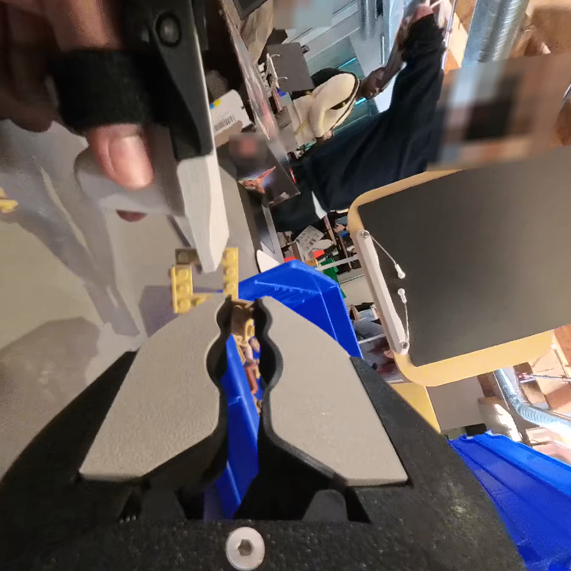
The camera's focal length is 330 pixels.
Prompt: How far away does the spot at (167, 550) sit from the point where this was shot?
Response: Looks like 43 mm.

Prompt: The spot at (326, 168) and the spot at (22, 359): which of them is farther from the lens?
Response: I think the spot at (326, 168).

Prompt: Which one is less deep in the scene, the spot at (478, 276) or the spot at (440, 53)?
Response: The nearer one is the spot at (478, 276).

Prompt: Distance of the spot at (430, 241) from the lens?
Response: Looks like 582 mm.

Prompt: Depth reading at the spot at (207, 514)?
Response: The spot at (207, 514) sits about 189 mm away.

